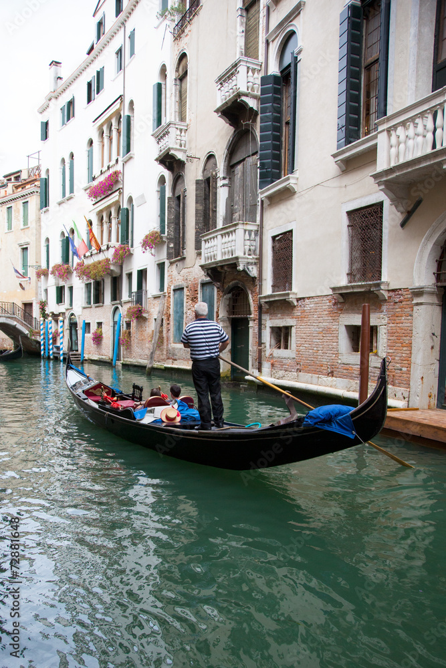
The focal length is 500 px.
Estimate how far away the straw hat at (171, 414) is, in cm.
459.6
